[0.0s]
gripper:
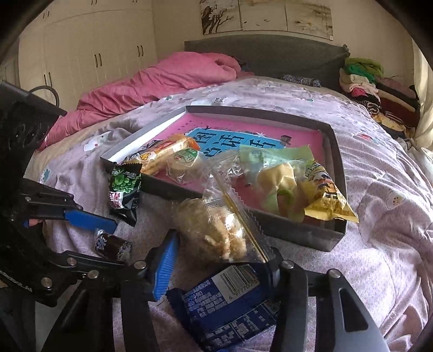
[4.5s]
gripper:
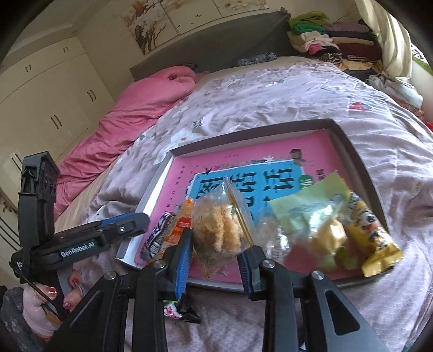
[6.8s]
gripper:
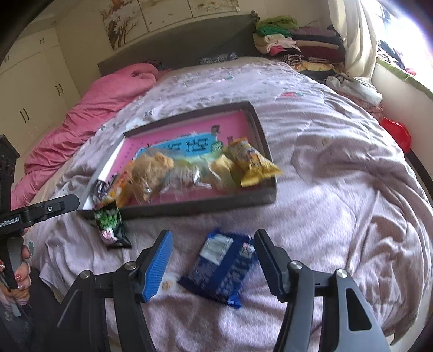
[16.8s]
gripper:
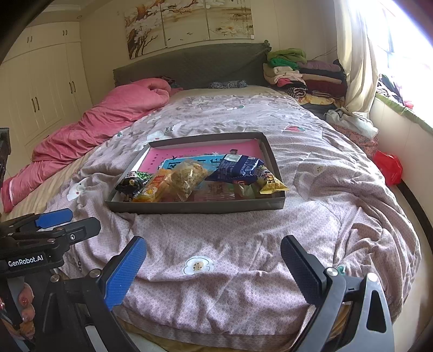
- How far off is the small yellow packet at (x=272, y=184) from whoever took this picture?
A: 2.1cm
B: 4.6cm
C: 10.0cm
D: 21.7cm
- D
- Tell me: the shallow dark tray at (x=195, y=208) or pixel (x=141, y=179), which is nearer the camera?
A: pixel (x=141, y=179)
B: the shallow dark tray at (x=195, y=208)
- B
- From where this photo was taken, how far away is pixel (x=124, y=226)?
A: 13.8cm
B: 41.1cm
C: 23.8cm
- C
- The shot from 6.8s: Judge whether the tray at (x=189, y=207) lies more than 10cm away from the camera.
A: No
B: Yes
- B
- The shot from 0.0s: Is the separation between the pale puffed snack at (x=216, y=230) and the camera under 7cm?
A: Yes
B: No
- B
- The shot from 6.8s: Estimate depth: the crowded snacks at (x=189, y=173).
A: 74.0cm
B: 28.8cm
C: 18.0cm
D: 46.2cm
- C
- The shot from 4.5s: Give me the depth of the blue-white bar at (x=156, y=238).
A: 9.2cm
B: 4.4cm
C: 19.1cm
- C
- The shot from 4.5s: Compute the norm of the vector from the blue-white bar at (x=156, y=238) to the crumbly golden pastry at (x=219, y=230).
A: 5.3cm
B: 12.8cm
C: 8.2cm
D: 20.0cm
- B
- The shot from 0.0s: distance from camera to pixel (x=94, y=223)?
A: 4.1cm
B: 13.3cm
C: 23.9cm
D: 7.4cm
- B
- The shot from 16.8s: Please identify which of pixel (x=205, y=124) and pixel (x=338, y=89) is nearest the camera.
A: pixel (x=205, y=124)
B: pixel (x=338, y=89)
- A
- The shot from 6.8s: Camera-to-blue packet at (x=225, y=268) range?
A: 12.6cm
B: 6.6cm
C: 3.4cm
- A
